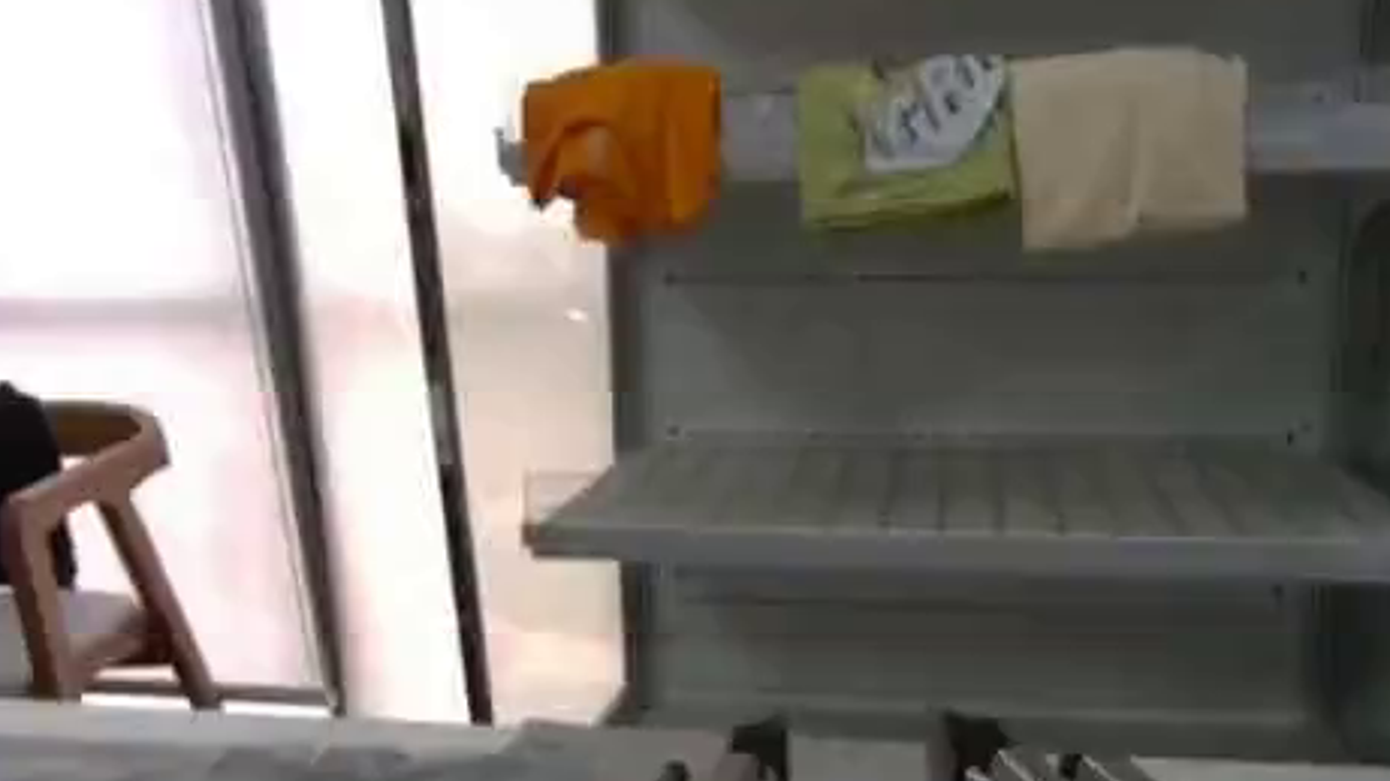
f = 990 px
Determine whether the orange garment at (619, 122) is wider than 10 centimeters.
yes
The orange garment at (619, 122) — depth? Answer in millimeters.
857 millimeters
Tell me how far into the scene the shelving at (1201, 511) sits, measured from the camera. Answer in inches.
38.8 inches
